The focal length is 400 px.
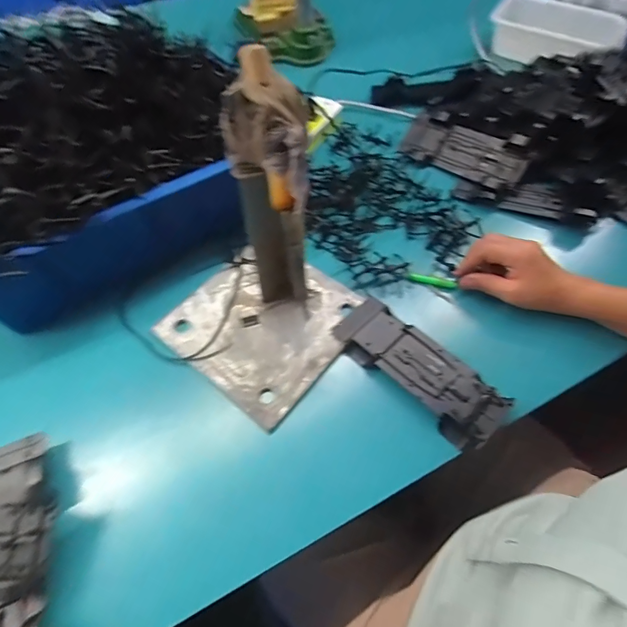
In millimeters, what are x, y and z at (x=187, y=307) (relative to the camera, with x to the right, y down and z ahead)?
(-157, -8, 497)

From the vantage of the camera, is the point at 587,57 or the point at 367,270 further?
the point at 587,57

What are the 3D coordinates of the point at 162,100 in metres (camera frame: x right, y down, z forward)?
(-0.188, -0.267, 0.500)

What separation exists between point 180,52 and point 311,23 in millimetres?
379

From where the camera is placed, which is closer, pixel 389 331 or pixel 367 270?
pixel 389 331

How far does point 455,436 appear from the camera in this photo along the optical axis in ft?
1.325

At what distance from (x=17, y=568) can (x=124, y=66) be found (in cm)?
51.2

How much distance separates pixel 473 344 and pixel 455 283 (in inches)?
3.19

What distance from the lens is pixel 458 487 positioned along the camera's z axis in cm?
64.5

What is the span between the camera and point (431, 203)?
0.592 meters

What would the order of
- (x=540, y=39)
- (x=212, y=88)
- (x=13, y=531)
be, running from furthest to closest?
(x=540, y=39), (x=212, y=88), (x=13, y=531)

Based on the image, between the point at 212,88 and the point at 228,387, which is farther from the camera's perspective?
the point at 212,88

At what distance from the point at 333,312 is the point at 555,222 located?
35.9 cm

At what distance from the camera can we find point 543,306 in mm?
469

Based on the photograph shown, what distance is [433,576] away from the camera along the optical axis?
42.4 cm

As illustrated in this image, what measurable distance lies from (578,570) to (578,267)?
444mm

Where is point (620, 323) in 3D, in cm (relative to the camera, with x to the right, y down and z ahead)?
(34.3, 1.1, 44.7)

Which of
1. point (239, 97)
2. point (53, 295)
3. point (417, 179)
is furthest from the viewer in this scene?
point (417, 179)

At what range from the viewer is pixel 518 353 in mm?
470

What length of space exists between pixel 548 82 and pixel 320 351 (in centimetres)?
64.6

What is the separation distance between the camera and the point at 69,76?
0.419 meters

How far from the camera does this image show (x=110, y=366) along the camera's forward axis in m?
0.506

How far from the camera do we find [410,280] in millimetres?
520
